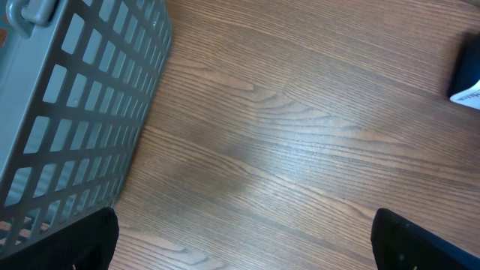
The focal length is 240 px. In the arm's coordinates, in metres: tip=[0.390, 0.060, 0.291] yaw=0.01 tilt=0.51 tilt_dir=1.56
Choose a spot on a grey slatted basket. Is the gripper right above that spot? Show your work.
Grey slatted basket: pixel (80, 70)
Spot straight below the gripper: (237, 166)
Error right in the picture ≈ -0.120 m
Error up in the picture ≈ 0.086 m
Picture right, in the arm's axes = (cos(yaw), sin(yaw)) = (cos(0.01), sin(0.01)) = (1.000, 0.010)
Picture up, in the arm's axes = (-sin(yaw), cos(yaw)) = (-0.010, 1.000)
Move = error right · picture right + error up · picture up = -0.120 · (1.000, 0.010) + 0.086 · (-0.010, 1.000) = (-0.121, 0.085) m
Goal = tip + move = (0.390, 0.060) + (-0.121, 0.085) = (0.269, 0.145) m
Length of the move = √((-0.121)² + 0.085²) = 0.148 m
Lined up (within 0.02 m)? 0.148 ≥ 0.02, so no
